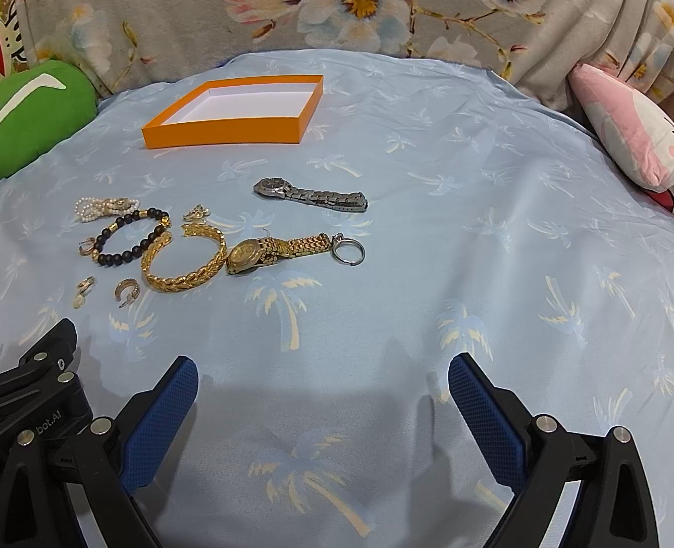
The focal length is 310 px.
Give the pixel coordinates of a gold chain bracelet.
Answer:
(185, 256)

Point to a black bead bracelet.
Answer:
[130,236]

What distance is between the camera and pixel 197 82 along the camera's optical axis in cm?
48.2

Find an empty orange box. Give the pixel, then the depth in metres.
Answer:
[231, 128], 0.308 metres

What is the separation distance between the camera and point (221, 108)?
1.334 feet

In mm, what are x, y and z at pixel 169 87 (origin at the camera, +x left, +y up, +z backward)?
(323, 366, -467)

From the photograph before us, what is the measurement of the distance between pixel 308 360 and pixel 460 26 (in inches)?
26.90

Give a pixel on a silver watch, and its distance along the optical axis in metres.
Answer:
(312, 196), 0.236 metres

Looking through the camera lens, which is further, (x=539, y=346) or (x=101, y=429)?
(x=539, y=346)

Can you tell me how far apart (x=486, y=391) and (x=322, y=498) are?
0.245 feet

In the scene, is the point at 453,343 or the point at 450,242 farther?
the point at 450,242

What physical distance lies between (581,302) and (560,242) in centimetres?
6.9

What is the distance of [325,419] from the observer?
125mm

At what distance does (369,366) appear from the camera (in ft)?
0.471

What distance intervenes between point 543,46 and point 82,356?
0.861 m

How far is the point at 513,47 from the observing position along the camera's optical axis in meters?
0.466

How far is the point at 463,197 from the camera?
253 mm

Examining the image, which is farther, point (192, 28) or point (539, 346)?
point (192, 28)

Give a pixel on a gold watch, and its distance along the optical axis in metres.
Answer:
[270,248], 0.185 metres

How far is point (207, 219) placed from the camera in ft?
0.724

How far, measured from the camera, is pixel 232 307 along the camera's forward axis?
0.543 ft

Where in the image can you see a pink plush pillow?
(645, 146)

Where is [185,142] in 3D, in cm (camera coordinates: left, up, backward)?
(18.0, 15.8, -32.0)
